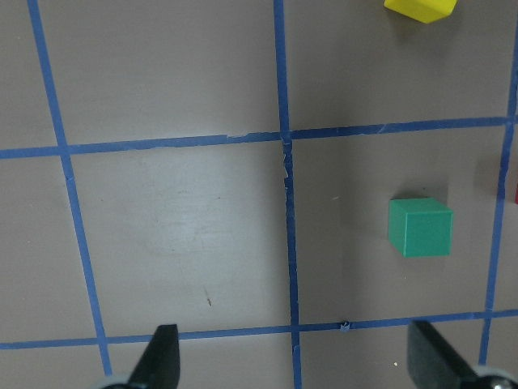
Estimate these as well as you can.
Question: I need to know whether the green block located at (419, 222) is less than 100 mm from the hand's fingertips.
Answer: Nope

